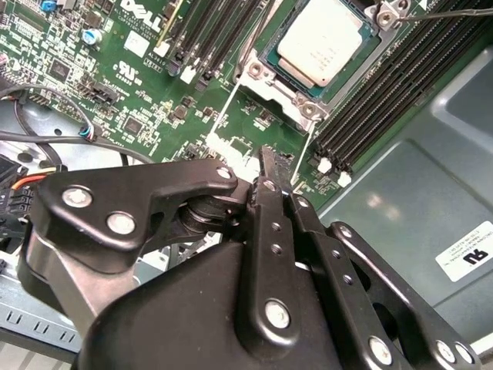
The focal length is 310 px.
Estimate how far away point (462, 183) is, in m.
0.16
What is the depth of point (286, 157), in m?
0.24
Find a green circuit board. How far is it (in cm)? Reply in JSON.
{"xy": [43, 46], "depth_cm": 19.6}
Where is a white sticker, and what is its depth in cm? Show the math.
Position in the image: (471, 252)
Endpoints: (461, 238), (481, 265)
Apparent size = sqrt((481 - 461)^2 + (265 - 238)^2) = 34 px
Physical size ≈ 1.5 cm
Depth = focal length * physical size / apparent size = 310 * 1.5 / 34 = 13.7 cm
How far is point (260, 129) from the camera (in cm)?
22.6
